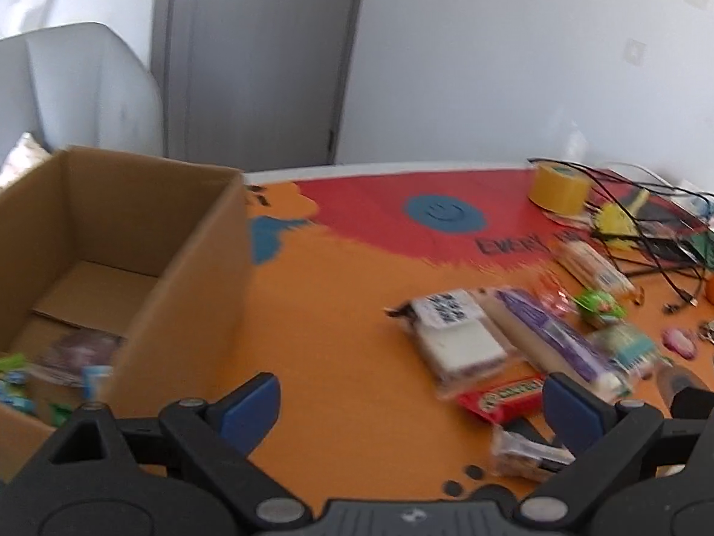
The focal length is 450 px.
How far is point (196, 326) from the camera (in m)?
0.203
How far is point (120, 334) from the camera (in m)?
0.252
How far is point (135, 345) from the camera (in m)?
0.144
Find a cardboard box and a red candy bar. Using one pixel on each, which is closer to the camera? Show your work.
Cardboard box: pixel (135, 247), depth ≈ 29.1 cm
Red candy bar: pixel (501, 403), depth ≈ 26.3 cm
Depths: 26.3 < 29.1
Closer to the camera: red candy bar
